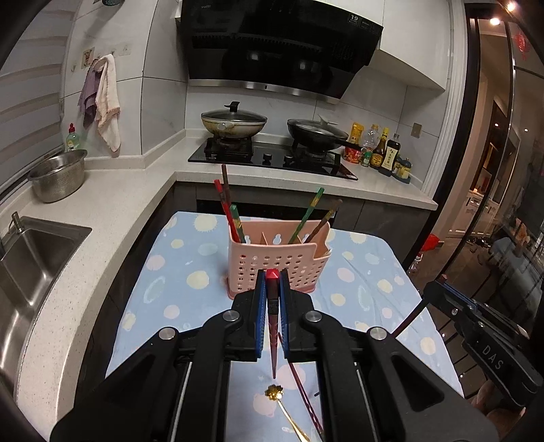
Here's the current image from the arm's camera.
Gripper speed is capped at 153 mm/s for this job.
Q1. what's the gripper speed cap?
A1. The gripper speed is capped at 153 mm/s.

Q2. At what distance from the camera does the blue spotted tablecloth at (190, 282) appear?
A2. 15.1 in

Q3. Give me the depth of point (155, 171).
A3. 26.3 in

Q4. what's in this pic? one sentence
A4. A kitchen with a spotted cloth laid out in front of a counter, a pink holder with utensils on it, lidded pans on the stove and black gripper parts in the foreground.

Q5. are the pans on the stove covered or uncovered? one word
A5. Covered

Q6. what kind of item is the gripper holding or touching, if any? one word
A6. Utensil

